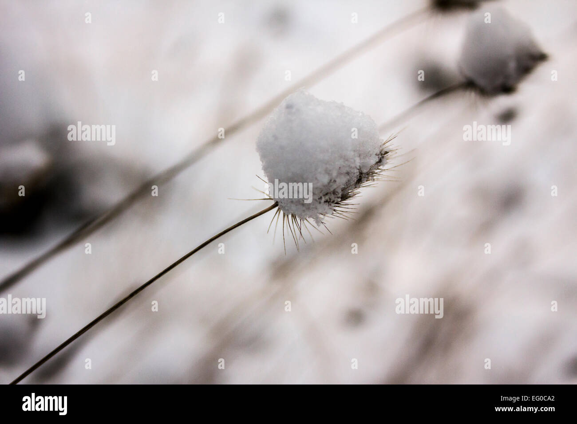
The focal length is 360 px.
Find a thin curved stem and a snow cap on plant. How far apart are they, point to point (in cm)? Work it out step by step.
Thin curved stem: pixel (135, 292), depth ≈ 7.1 cm
Snow cap on plant: pixel (319, 153), depth ≈ 6.9 cm
Offset across the image ≈ 4.5 cm
Depth offset = 7.1 - 6.9 = 0.2 cm
Total distance = sqrt(offset across the image^2 + depth offset^2) = sqrt(4.5^2 + 0.2^2) = 4.5 cm
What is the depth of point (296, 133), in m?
0.069
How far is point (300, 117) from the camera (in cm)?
6.9
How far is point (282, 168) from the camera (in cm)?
7.0
